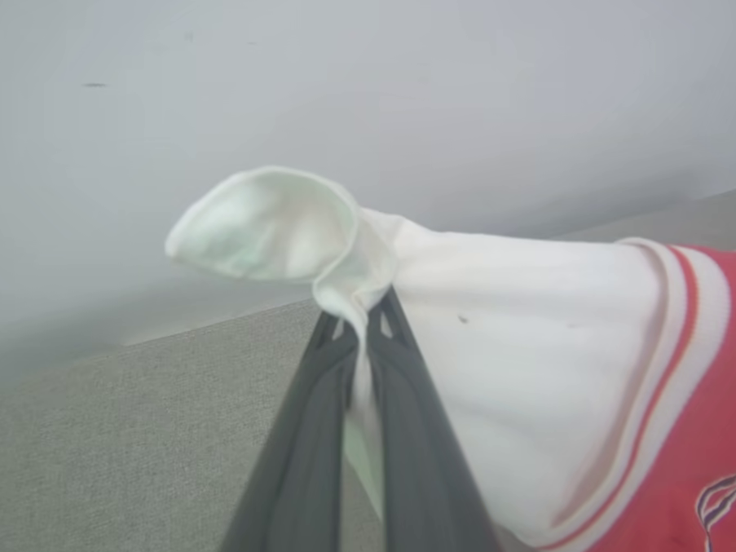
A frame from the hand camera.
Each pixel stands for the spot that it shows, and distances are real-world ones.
The straight-line distance between pixel (495,6) and pixel (198,24) is 0.227 m.
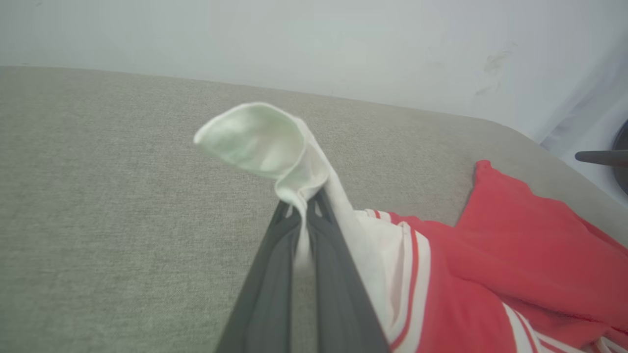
The straight-line distance between pixel (50,214) and pixel (204,274) is 0.109 m.
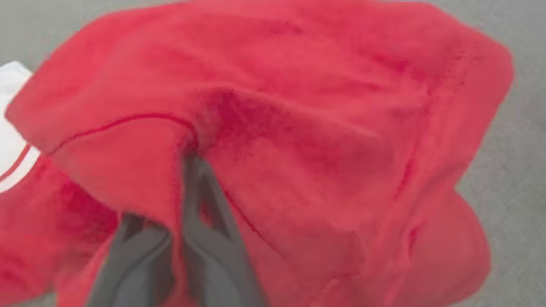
The straight-line distance between pixel (470,68) and pixel (330,64) is 0.041 m.
